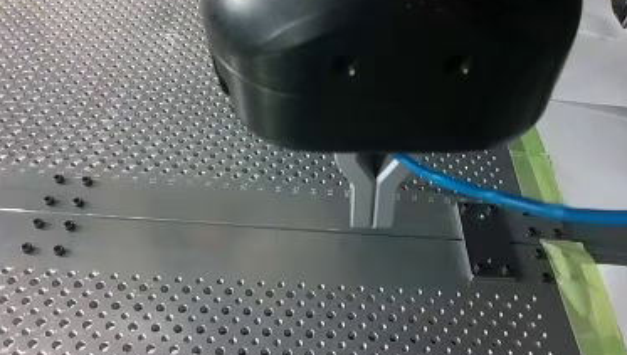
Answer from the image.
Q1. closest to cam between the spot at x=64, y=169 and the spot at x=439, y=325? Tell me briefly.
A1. The spot at x=439, y=325 is nearer the lens.

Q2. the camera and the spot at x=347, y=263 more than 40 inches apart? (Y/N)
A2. N

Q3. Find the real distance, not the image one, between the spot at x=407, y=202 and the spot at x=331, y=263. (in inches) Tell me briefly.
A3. Approximately 5.0 inches.

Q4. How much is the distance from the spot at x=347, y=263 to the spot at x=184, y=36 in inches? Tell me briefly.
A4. That's roughly 17.4 inches.

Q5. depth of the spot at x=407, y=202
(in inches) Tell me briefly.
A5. The camera is 23.3 inches from the spot at x=407, y=202.

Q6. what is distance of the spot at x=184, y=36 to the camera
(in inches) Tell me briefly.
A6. I'd say 30.2 inches.

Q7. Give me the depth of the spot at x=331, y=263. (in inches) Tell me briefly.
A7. It's roughly 20.8 inches from the lens.

